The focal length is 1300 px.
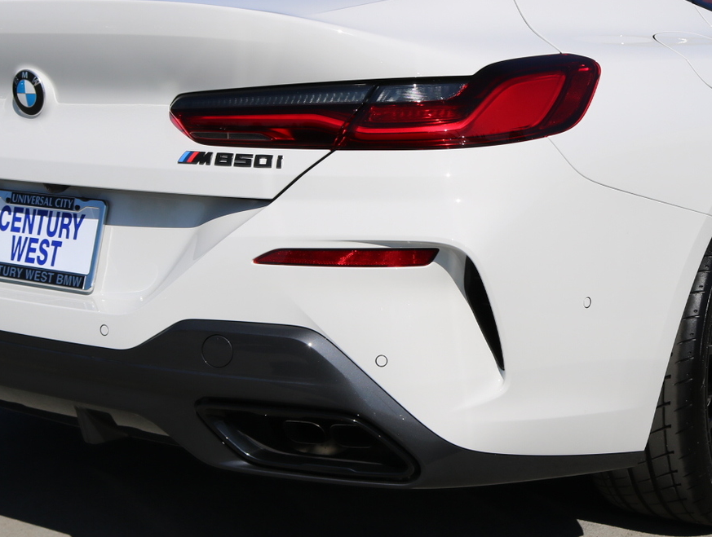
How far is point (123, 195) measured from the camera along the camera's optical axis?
8.00 ft

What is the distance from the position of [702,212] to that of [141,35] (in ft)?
3.81

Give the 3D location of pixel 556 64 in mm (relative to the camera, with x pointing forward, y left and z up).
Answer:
(2337, -366, 372)

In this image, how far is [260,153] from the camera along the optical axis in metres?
2.26

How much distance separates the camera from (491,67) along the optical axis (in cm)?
225

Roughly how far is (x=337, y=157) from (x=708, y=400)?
104 centimetres

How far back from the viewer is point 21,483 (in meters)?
3.34

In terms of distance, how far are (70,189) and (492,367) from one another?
87cm

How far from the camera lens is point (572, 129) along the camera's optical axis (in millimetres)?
2312

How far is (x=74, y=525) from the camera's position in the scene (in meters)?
3.06

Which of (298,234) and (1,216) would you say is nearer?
(298,234)

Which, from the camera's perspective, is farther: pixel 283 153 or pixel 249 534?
pixel 249 534

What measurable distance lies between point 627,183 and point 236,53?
76cm

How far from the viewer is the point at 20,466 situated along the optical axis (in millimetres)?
3458

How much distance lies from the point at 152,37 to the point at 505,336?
0.83m

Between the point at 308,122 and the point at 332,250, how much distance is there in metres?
0.22

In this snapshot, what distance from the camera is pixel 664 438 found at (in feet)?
8.70

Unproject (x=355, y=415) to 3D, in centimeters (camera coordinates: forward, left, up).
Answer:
(225, 0, -25)

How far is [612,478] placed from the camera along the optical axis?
9.16ft

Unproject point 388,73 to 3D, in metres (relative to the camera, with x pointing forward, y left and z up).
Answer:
(2.20, -0.06, 0.33)
